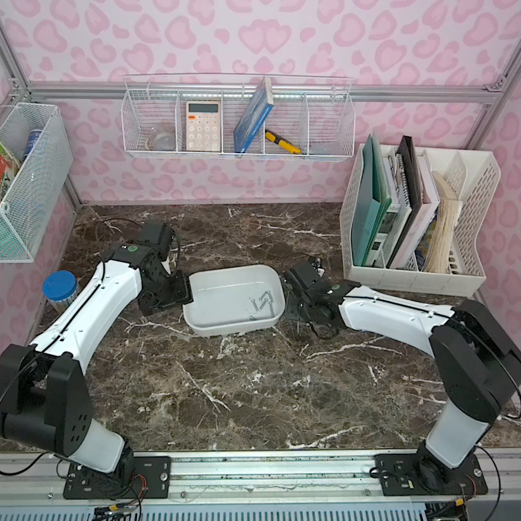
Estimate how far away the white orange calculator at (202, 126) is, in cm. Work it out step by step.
Edge pixels: (202, 101), (202, 151)
Real size ≈ 12.7 cm
Apparent size = 151 − 101 = 50 px
Focal length ≈ 380 px
Depth = focal length × real size ÷ apparent size = 380 × 12.7 ÷ 50 = 96.5 cm
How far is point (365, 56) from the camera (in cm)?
93.0
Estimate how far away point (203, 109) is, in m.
0.968
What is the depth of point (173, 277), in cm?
78.4
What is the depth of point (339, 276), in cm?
105.1
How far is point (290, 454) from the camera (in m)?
0.781
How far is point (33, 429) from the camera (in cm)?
44.1
